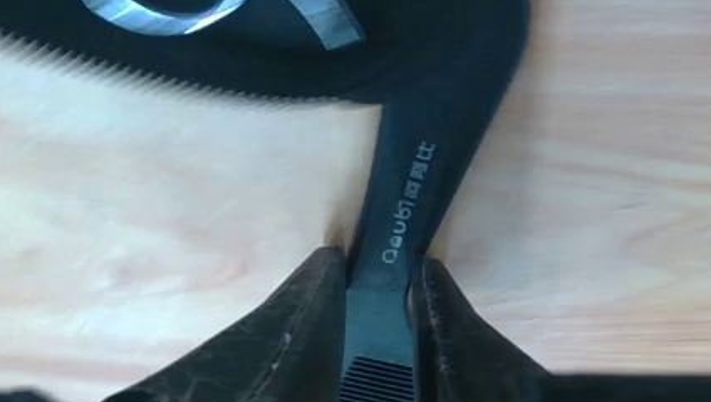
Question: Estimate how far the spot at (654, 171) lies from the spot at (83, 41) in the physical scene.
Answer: 10.0 cm

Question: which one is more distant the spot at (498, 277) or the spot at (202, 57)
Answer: the spot at (498, 277)

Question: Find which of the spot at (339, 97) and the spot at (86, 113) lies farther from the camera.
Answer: the spot at (86, 113)

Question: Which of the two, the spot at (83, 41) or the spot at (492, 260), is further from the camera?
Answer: the spot at (492, 260)

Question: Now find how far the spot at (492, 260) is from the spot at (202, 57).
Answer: 7.1 cm

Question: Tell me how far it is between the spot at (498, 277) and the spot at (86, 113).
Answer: 8.7 cm

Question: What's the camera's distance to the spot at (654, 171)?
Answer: 12.8 cm

